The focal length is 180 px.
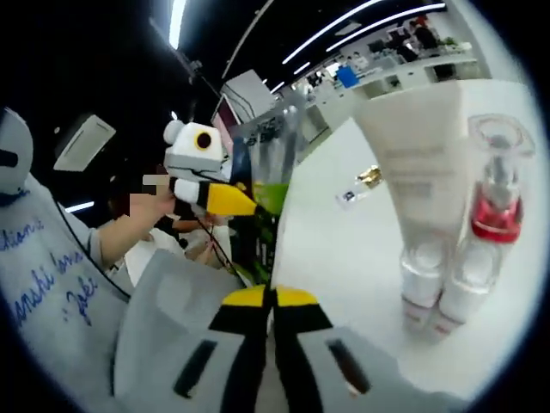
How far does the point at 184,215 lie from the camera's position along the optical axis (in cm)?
24.8

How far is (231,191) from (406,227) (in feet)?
0.435

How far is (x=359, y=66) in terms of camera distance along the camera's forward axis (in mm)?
3354

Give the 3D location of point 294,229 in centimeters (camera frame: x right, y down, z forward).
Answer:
(4.6, 4.9, 36.4)

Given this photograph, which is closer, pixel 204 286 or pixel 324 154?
pixel 204 286

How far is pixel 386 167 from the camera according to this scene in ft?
0.258

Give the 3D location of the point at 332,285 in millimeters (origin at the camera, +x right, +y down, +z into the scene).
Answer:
(78, 103, 208)

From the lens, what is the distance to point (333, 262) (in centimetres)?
23.7

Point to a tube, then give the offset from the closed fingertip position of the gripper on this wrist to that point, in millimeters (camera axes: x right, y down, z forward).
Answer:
[421,173], offset (58, -70, -66)

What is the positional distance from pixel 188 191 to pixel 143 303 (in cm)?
17.5

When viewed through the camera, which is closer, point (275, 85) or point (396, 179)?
point (396, 179)

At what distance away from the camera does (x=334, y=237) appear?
274 millimetres

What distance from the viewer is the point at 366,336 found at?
12.7cm

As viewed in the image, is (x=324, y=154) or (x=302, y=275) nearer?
(x=302, y=275)

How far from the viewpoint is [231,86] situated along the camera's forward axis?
149.83 inches

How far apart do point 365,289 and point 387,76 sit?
247.6cm

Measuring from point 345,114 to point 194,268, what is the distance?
284.7 cm

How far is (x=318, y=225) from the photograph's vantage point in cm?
32.4
